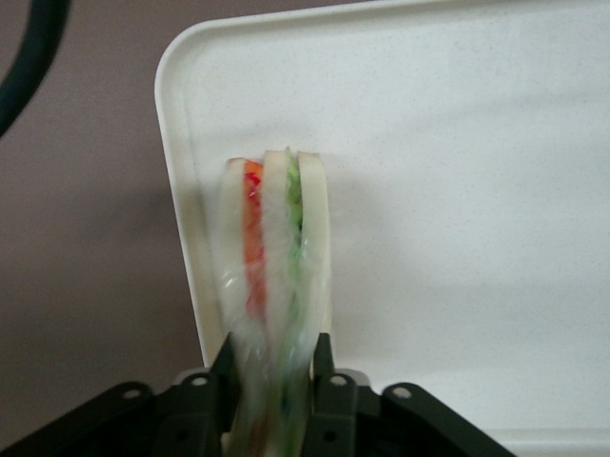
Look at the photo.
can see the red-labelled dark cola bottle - No
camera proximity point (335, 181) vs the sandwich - The sandwich
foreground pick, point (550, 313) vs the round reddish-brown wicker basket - Can't see any round reddish-brown wicker basket
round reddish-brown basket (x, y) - Not visible
